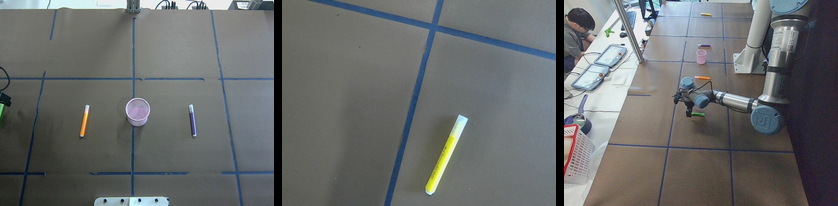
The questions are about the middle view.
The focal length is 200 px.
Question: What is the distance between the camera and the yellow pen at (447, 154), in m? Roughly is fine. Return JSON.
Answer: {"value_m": 0.31}

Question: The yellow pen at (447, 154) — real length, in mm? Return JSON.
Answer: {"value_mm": 135}

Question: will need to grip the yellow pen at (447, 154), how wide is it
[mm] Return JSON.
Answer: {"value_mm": 16}

